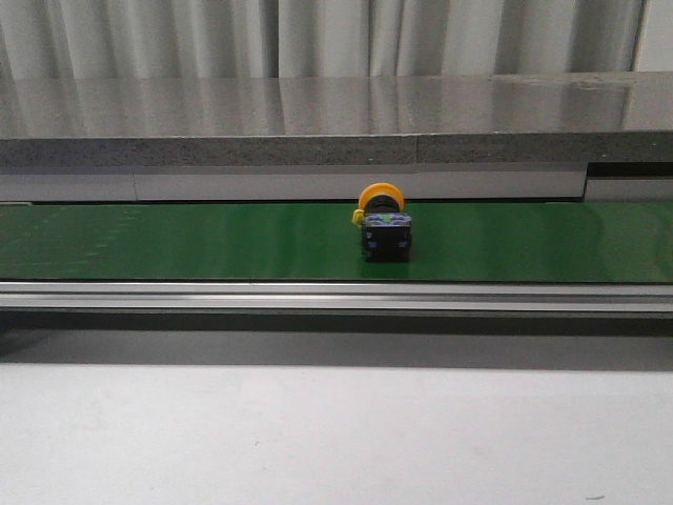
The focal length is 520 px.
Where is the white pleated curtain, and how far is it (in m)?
(41, 40), 1.261 m
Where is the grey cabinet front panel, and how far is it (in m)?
(650, 182), 0.671 m
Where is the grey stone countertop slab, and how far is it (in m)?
(107, 122), 1.315 m
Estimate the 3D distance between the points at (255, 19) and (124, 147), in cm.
68.8
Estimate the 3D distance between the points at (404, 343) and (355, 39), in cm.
96.4
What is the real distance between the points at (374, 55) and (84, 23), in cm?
69.1
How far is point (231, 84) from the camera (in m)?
1.292
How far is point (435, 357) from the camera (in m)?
0.385
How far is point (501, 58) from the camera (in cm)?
121.5
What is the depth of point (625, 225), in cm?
42.7
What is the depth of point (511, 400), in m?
0.342
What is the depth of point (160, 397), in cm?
35.2
